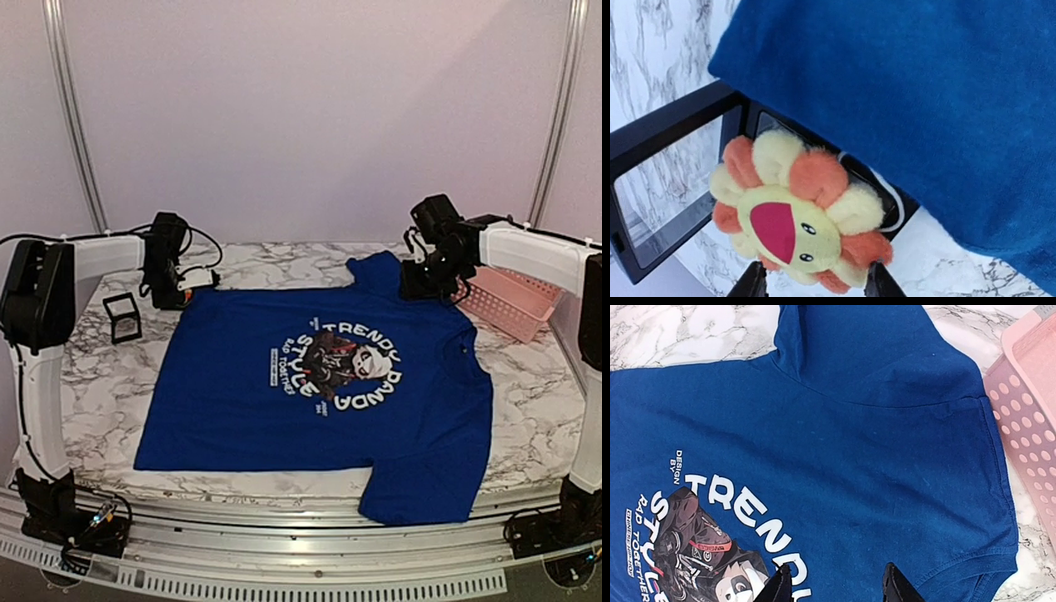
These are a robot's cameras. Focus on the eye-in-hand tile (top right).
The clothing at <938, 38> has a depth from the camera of 7.1 cm.
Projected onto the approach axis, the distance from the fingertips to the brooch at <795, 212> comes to 0.8 cm.
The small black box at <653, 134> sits 6.7 cm from the gripper's fingertips.
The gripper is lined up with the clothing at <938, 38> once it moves 3.0 cm right and 7.4 cm up.
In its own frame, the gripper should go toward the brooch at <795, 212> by 0.6 cm left and 2.2 cm up.
